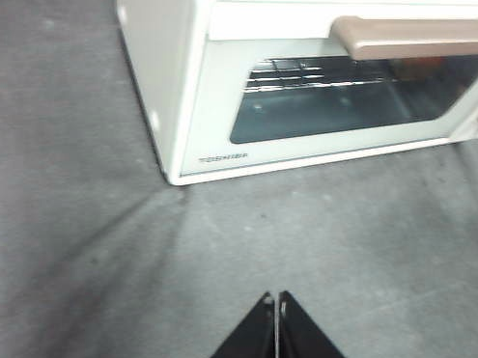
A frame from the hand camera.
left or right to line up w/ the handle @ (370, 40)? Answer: That's right.
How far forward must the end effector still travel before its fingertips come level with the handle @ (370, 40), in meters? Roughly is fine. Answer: 0.15 m.
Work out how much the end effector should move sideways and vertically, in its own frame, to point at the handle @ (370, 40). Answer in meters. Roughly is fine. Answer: You'd move 0.05 m right and 0.07 m up.
